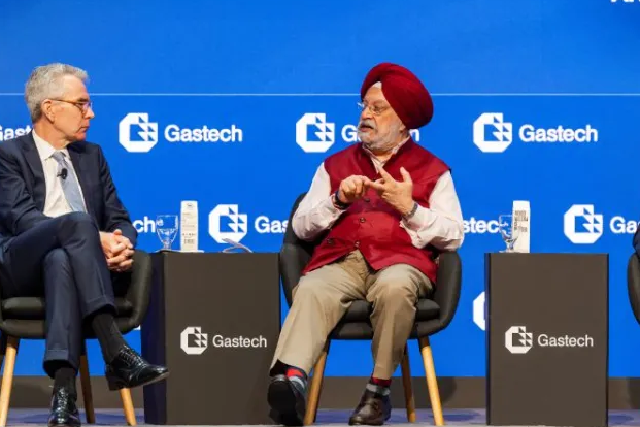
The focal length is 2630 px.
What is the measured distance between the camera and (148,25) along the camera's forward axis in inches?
453

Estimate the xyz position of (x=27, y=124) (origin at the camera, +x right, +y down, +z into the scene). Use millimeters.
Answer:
(-1276, -388, 11455)

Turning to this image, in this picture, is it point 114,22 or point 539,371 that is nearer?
point 539,371

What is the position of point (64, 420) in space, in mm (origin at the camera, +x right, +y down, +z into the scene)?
(-767, 620, 7891)

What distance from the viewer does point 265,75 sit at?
11.5 metres

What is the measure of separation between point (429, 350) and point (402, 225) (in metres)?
0.45

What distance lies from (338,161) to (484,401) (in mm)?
2019

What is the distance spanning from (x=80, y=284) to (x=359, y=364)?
3072 mm

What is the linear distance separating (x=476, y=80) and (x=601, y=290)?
7.97 ft

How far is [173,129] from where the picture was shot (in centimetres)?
1140

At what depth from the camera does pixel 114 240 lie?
9.01 m

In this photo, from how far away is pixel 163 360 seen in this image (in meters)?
9.16

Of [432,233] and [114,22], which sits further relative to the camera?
[114,22]

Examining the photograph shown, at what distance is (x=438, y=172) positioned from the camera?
942cm

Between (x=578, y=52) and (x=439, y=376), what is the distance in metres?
1.52

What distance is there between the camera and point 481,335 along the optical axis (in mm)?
11325

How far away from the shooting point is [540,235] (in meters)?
11.3

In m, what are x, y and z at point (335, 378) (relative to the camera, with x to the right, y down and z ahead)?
(0.07, 0.70, 11.26)

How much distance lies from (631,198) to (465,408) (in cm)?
116

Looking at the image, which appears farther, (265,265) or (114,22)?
(114,22)

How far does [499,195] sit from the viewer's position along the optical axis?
37.2 ft
